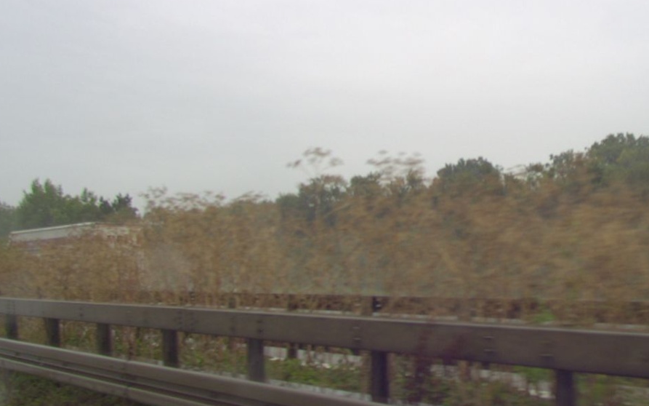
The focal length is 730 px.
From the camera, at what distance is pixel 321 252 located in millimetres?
5323

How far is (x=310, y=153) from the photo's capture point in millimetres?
5764

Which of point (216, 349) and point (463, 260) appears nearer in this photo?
point (463, 260)

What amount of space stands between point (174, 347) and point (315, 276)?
4.18 m

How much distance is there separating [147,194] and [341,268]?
376cm

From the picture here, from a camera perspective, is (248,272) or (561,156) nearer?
(561,156)

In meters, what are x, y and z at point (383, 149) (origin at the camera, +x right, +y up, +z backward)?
(0.41, 0.35, -4.98)

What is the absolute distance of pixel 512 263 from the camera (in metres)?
4.67

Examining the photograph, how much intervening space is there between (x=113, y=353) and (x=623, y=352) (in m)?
7.47

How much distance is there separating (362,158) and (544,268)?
1.42 m

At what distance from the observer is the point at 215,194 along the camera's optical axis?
678 cm

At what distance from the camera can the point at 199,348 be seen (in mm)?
9318

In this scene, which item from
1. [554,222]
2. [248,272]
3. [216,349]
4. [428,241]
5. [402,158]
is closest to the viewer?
[554,222]

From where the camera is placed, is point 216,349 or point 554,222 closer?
point 554,222

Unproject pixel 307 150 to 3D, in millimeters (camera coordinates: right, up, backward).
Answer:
(-112, 386, -5731)

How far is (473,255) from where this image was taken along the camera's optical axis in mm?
4756

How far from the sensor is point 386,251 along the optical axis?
494 cm

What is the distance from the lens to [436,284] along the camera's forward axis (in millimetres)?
4938

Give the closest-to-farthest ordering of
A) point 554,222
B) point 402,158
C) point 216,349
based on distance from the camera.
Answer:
point 554,222
point 402,158
point 216,349

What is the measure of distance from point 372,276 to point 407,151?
2.86 ft

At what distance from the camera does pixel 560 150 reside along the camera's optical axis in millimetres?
5054

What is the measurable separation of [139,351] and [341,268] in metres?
5.22

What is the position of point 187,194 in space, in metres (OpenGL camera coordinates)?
(-1.24, 0.06, -7.19)
